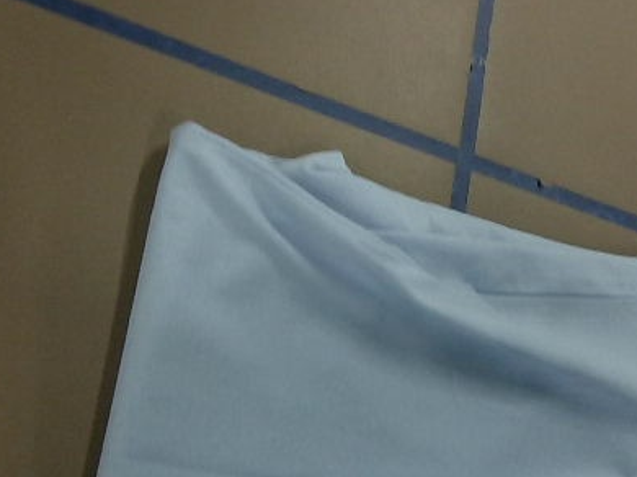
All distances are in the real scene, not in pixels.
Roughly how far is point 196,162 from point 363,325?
111 millimetres

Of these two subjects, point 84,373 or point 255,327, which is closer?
point 84,373

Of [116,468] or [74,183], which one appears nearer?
[116,468]

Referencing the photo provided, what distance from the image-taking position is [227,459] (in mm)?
331

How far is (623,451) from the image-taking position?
1.325ft

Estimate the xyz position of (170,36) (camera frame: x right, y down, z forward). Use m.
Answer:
(-0.072, -0.099, 0.376)

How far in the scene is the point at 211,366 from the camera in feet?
1.11

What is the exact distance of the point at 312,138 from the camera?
15.25 inches

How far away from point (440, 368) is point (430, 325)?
2.2 cm

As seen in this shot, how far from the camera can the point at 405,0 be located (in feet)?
1.41

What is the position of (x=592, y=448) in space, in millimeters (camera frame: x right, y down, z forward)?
(146, 112, 398)

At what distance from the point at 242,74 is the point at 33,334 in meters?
0.16

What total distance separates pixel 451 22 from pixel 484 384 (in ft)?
0.68

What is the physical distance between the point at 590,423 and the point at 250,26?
0.28 metres

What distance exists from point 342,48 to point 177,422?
0.21 m

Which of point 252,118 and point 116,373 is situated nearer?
point 116,373

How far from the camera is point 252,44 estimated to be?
391 mm

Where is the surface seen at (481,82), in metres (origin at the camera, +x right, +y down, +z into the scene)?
(0.093, -0.089, 0.433)

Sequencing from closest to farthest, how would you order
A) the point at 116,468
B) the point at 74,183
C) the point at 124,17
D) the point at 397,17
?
1. the point at 116,468
2. the point at 74,183
3. the point at 124,17
4. the point at 397,17

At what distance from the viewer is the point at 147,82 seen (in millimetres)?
367

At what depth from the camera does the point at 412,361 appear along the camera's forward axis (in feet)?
1.23

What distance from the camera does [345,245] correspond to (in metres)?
0.36

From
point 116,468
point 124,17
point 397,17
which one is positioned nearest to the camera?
point 116,468
